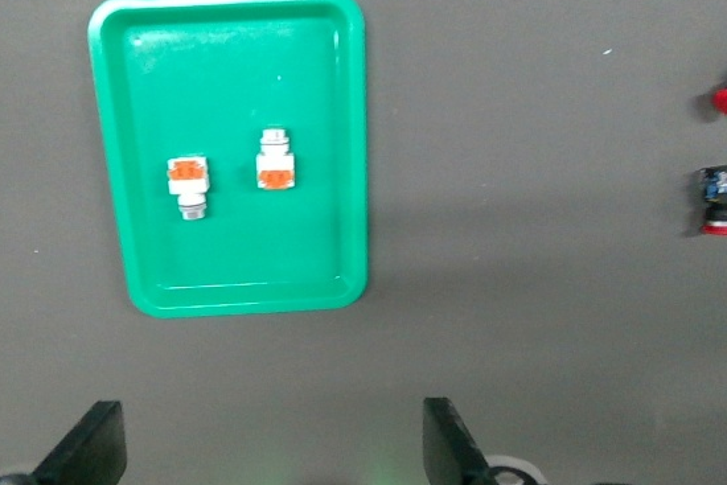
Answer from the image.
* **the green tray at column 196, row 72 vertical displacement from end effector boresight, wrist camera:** up 202 millimetres
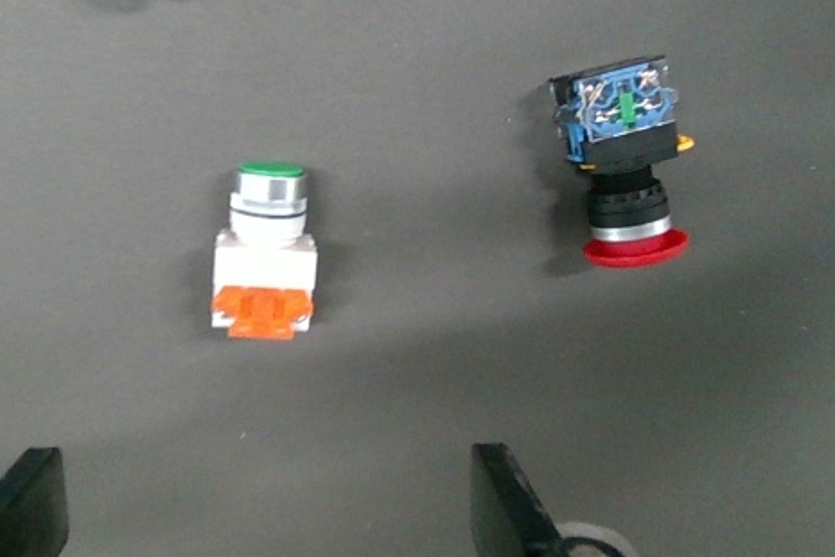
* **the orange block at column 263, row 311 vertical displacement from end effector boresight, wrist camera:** up 23 millimetres
